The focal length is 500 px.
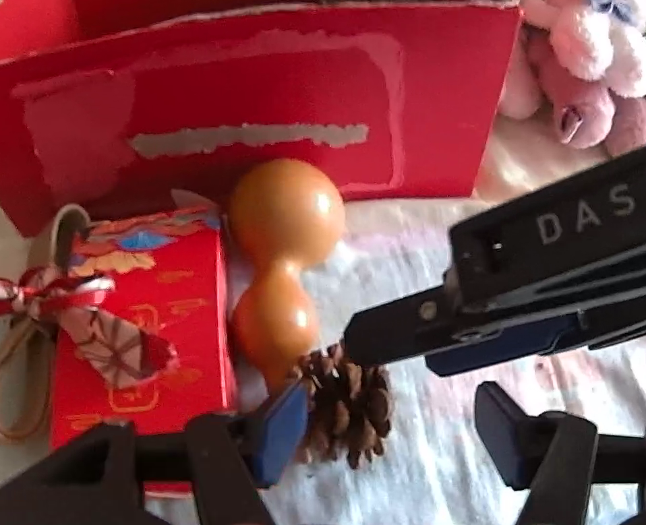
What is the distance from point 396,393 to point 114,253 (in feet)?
0.493

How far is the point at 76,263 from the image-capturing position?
0.746 feet

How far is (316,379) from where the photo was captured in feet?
0.612

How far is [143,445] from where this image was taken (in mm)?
91

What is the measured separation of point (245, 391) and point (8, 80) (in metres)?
0.187

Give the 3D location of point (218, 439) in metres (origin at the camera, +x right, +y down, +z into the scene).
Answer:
(-0.021, 0.034, 0.091)

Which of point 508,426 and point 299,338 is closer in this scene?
point 508,426

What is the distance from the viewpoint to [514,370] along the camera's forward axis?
23.2cm

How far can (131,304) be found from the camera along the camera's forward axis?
0.212m

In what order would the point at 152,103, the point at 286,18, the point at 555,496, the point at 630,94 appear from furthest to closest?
the point at 630,94 > the point at 152,103 > the point at 286,18 > the point at 555,496

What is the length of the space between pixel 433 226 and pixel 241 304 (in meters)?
0.121

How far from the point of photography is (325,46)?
20.0 cm

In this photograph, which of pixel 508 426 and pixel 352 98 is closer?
pixel 508 426

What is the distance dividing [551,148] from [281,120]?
19.3cm

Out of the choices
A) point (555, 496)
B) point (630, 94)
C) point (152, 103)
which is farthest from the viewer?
point (630, 94)

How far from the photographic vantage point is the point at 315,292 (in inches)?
10.27

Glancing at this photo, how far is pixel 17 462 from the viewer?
0.213m

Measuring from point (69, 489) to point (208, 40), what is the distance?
17.9 cm

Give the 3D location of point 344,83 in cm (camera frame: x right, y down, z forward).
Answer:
(0.8, -8.1, 21.7)

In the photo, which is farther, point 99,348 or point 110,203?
point 110,203

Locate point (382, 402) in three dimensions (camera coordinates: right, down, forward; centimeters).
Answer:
(2.1, 5.3, 18.3)

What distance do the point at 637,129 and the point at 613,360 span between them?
16.1cm

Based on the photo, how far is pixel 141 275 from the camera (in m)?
0.220
